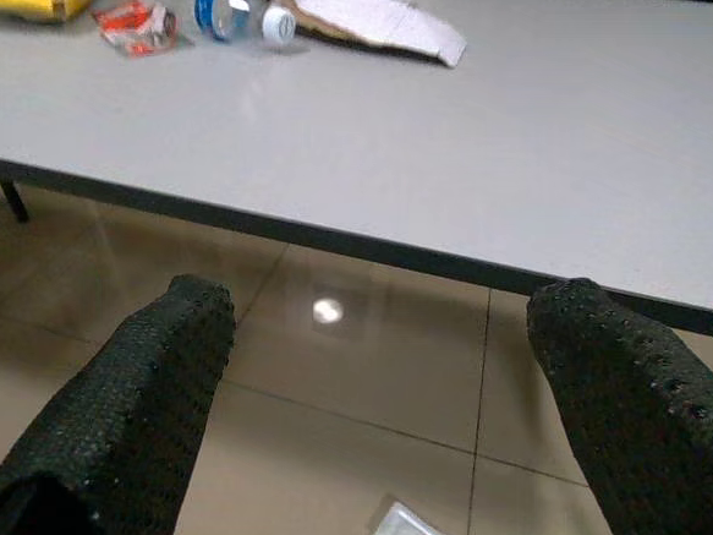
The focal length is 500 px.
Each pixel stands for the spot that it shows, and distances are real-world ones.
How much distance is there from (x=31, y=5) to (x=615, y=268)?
1.687 ft

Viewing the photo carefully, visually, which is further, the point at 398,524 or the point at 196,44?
the point at 398,524

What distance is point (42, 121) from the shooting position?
0.32 m

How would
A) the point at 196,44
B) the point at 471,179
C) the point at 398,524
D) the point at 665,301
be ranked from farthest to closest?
the point at 398,524
the point at 196,44
the point at 471,179
the point at 665,301

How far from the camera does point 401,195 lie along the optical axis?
274mm

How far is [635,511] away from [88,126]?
0.35 metres

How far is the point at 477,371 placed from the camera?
3.343 ft

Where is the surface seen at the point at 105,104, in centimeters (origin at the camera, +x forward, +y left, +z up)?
(34.5, 17.9, 11.6)

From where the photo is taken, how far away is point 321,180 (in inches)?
11.05

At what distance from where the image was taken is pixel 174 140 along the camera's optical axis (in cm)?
30.9

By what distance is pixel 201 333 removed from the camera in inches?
3.34

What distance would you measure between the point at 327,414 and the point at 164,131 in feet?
2.36

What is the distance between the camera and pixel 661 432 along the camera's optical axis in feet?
0.21

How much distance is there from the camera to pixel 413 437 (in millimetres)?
905

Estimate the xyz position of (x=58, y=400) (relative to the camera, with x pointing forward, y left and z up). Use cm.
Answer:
(6.1, 3.7, -1.7)

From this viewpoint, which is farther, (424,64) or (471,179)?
(424,64)

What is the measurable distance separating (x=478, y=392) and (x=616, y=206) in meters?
0.77

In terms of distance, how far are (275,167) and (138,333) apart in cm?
22.8

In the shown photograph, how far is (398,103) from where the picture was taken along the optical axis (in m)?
0.37

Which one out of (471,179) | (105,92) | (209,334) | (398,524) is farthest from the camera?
(398,524)

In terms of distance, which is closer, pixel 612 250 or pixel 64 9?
pixel 612 250

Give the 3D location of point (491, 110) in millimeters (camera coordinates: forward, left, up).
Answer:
(366, -100, 117)

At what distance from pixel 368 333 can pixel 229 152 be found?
82.7cm
